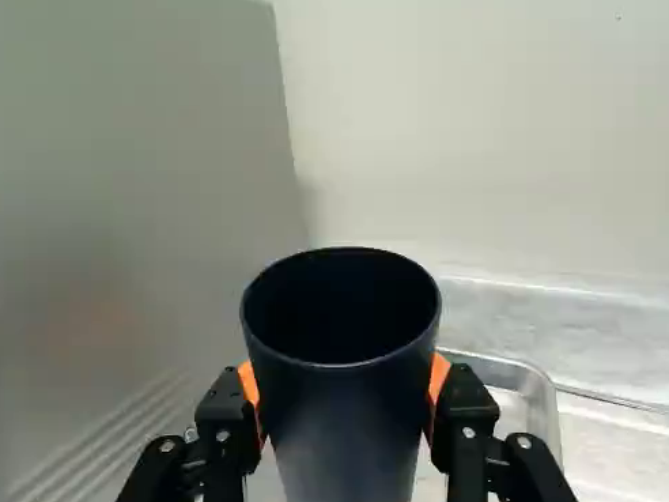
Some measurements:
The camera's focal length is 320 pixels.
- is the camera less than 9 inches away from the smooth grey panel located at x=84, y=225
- Yes
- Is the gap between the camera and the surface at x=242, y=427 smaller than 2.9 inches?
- No
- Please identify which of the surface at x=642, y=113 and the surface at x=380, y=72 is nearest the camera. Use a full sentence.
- In this photo, of the surface at x=642, y=113 and the surface at x=380, y=72, the one closer to the camera is the surface at x=642, y=113.
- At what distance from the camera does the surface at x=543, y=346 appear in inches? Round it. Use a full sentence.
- The range from the camera to the surface at x=543, y=346 is 12 inches.
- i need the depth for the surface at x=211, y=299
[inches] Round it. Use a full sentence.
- The range from the camera to the surface at x=211, y=299 is 9 inches.
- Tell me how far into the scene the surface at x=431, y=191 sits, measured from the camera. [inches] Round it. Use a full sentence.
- The surface at x=431, y=191 sits 13 inches from the camera.
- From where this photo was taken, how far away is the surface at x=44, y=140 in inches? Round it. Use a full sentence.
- The distance from the camera to the surface at x=44, y=140 comes out to 6 inches.
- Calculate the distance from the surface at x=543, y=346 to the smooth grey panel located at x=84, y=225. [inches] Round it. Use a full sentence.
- A string stretched from the surface at x=543, y=346 to the smooth grey panel located at x=84, y=225 would measure 14 inches.
